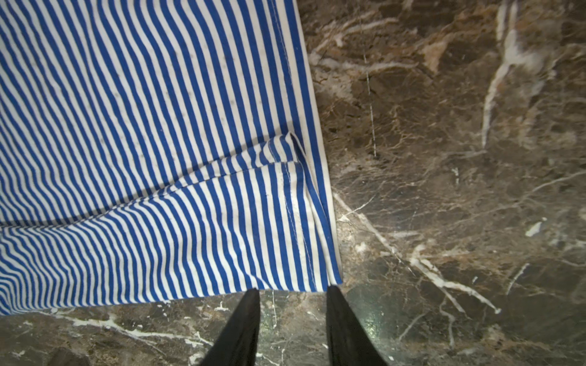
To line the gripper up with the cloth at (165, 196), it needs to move 10 centimeters left.
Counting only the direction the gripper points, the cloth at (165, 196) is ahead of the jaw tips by 8 centimeters.
